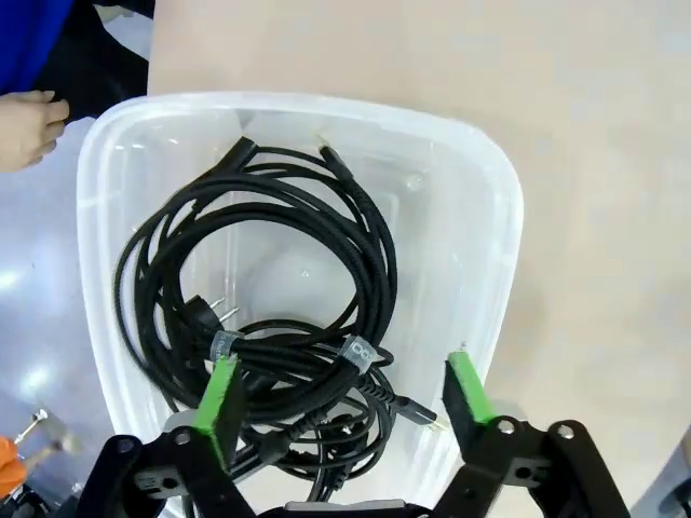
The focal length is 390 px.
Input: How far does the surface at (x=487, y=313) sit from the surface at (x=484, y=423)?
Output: Roughly 74 mm.
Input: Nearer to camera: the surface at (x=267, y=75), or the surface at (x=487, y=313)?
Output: The surface at (x=487, y=313).
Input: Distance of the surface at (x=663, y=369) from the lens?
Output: Roughly 293 mm.
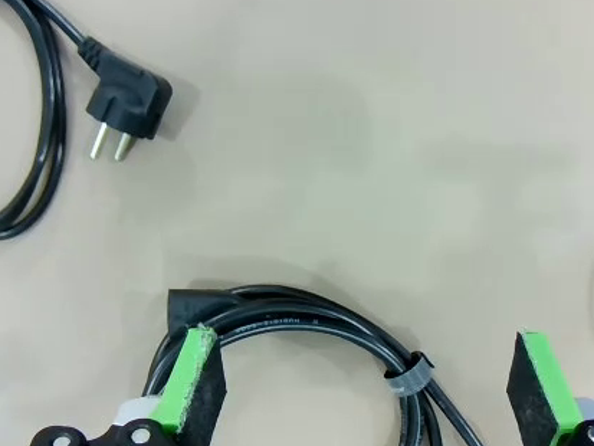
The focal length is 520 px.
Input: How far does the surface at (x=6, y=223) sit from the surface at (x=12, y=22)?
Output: Roughly 116 mm.
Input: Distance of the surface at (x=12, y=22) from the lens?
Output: Roughly 255 mm.
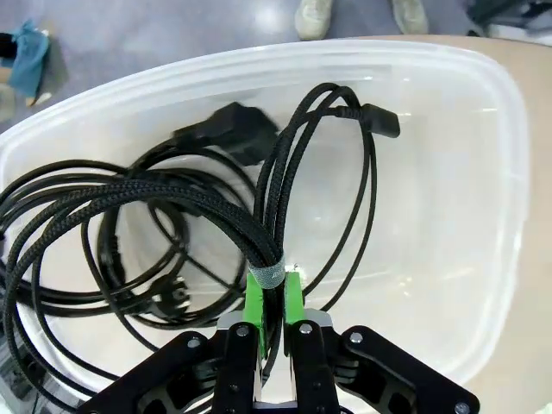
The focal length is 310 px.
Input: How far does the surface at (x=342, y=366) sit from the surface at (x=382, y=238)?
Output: Roughly 167 mm.
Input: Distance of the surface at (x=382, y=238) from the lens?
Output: Roughly 248 mm.
